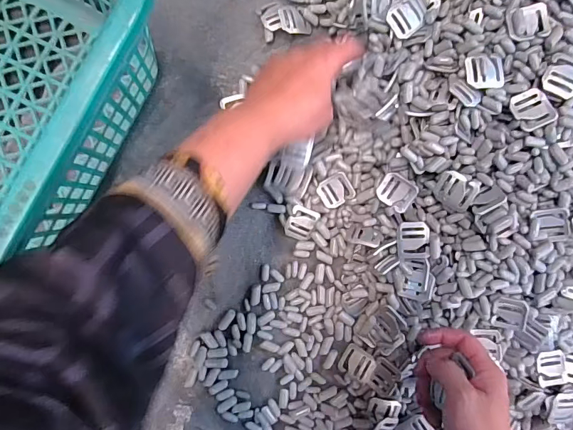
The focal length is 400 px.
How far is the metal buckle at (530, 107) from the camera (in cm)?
34.4
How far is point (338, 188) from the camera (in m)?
0.410
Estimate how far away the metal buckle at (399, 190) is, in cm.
38.7
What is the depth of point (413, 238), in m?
0.385
